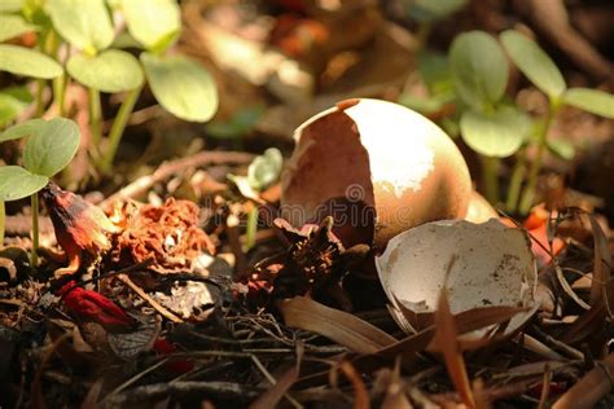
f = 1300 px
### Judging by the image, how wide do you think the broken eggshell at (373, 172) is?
roughly 1.8 inches

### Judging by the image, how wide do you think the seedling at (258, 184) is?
roughly 0.5 inches

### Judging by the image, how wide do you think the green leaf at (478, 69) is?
roughly 0.6 inches

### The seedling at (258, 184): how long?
roughly 1.1 inches

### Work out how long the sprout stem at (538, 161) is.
roughly 1.4 inches

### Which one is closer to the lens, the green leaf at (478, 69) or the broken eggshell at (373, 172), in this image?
the broken eggshell

